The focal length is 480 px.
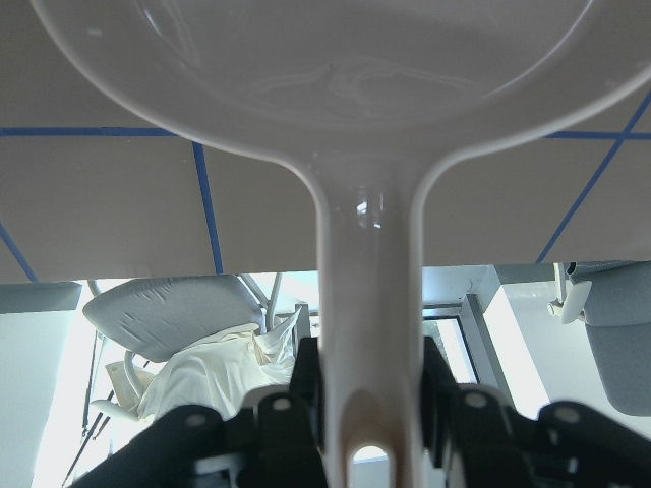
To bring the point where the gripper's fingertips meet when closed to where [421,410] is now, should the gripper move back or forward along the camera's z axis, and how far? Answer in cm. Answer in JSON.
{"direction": "back", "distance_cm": 2.5}

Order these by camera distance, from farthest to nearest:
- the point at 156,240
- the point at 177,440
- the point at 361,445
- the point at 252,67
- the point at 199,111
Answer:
the point at 156,240, the point at 252,67, the point at 199,111, the point at 361,445, the point at 177,440

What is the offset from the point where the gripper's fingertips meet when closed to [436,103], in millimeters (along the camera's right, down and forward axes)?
(30, -95, 33)

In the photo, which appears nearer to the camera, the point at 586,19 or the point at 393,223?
the point at 393,223

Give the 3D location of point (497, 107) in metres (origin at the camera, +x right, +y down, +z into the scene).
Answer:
(0.063, -0.052, 0.181)

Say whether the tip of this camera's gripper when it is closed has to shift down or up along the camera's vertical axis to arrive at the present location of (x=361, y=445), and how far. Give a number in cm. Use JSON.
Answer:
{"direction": "down", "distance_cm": 1.9}

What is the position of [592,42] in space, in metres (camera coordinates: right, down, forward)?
(0.095, -0.073, 0.173)

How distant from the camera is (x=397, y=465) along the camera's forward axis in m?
0.13

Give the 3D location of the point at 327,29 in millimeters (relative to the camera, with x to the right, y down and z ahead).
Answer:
(-3, -84, 188)

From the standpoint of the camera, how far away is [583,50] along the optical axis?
17.5cm

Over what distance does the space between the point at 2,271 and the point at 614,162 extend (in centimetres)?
76.2

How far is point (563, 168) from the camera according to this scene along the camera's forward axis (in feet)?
1.90

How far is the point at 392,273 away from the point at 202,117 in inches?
3.41

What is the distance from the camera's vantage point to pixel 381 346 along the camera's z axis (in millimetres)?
135

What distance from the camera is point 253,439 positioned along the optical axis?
9.9 centimetres

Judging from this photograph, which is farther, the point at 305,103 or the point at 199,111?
the point at 305,103

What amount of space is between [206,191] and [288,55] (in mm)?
370

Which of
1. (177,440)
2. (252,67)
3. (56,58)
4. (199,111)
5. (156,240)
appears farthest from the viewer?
(156,240)

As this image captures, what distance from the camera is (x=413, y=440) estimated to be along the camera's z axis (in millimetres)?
134

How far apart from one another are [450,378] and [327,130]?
104 millimetres

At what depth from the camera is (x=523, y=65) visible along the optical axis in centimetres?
18.9

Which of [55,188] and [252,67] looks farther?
[55,188]

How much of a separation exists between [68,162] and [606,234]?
0.70 meters

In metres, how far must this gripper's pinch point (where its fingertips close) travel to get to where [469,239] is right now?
0.53

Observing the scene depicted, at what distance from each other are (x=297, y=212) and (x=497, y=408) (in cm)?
48.4

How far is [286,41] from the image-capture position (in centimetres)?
18.9

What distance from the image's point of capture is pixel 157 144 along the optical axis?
1.586ft
